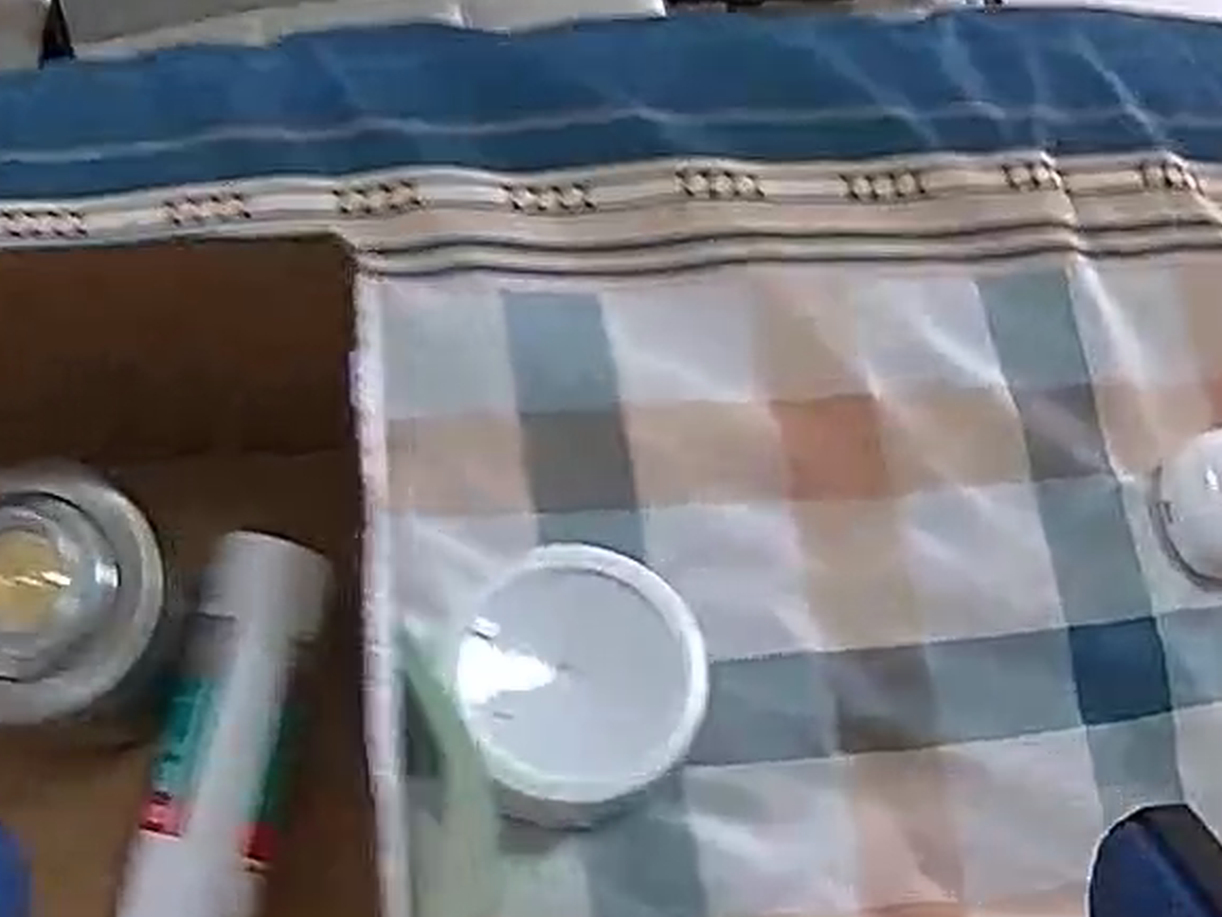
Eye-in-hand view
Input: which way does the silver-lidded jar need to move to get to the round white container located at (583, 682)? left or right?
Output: Right
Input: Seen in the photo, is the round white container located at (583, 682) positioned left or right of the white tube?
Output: Right
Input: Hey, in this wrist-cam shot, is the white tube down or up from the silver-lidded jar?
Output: Down
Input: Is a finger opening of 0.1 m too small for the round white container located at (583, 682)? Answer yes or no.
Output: No
